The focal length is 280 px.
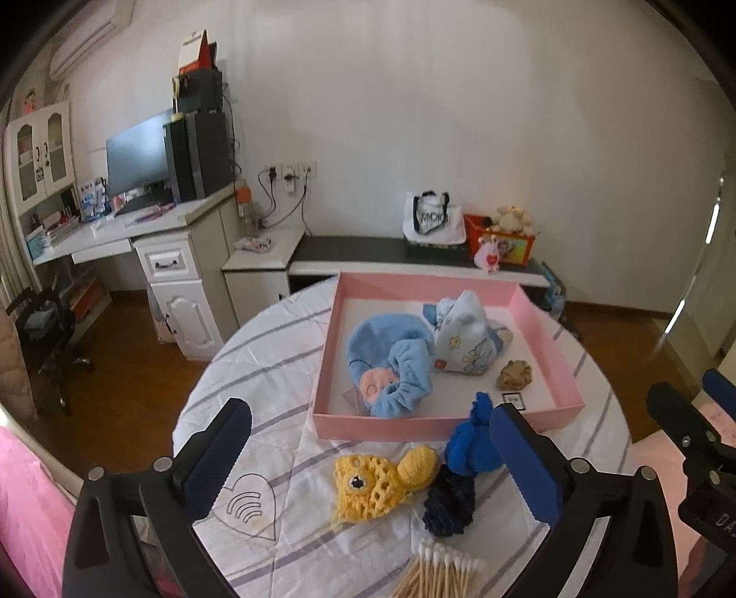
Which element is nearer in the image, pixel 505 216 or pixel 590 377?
pixel 590 377

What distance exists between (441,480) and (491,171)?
4.759ft

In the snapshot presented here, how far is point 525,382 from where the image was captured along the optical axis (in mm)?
328

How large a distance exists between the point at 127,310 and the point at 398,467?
2.309 metres

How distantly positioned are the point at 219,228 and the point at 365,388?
46.58 inches

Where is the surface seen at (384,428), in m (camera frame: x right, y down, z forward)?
(0.014, 0.107, 0.269)

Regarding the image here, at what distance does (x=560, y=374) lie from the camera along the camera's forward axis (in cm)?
30.5

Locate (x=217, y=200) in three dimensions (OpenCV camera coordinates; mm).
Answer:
(-679, -531, 1080)

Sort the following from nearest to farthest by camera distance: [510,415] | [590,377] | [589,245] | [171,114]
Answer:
[510,415] < [590,377] < [171,114] < [589,245]

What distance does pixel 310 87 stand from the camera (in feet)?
3.223

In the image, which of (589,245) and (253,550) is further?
(589,245)

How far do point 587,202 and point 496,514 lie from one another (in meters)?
1.812

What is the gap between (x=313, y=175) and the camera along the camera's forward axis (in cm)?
128.0

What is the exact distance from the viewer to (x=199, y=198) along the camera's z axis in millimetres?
1034

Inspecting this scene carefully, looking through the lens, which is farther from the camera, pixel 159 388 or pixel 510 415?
pixel 159 388

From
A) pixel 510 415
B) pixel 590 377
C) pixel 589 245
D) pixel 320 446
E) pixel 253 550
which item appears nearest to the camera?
pixel 510 415

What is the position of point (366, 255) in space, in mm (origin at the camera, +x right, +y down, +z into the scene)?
(-16, -301, 1333)

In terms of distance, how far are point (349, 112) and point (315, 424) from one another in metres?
1.325

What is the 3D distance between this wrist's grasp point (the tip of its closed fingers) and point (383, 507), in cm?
14.3

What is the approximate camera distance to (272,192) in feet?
4.358

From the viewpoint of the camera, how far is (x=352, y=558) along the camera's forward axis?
0.624ft

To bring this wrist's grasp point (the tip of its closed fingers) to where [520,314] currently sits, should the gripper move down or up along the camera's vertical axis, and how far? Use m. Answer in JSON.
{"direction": "up", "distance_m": 0.042}

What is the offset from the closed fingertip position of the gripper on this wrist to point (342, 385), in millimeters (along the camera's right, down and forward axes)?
(-33, 45, 215)

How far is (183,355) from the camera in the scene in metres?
1.360

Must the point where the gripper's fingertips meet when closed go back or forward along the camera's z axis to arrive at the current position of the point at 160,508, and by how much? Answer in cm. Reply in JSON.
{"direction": "back", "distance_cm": 8.6}

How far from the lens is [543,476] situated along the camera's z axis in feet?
0.208

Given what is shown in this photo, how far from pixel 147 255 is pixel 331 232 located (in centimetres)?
94.0
